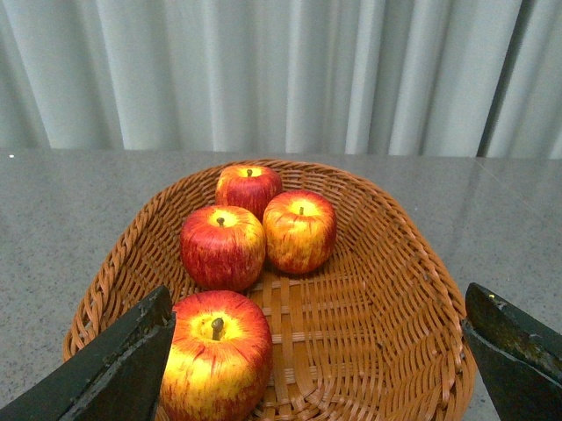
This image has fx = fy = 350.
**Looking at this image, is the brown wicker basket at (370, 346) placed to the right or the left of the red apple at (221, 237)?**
right

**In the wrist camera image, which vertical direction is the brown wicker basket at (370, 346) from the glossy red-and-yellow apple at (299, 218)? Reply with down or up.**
down

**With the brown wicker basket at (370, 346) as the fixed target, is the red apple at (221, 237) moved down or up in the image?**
down

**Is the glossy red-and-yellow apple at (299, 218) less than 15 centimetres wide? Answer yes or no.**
yes

